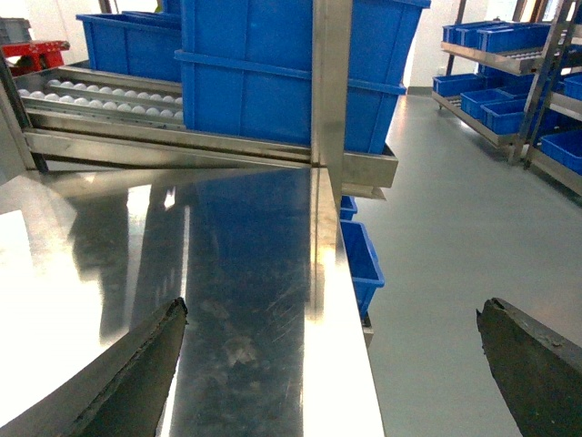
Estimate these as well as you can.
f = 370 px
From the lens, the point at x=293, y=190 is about 66.1 centimeters away.
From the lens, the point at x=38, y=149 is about 73.0 centimeters away.
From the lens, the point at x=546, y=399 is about 7.5 centimeters away.
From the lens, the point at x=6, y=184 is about 66.5 centimeters away.
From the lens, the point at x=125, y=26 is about 110.1 centimeters away.
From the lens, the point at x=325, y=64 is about 64.9 centimeters away.
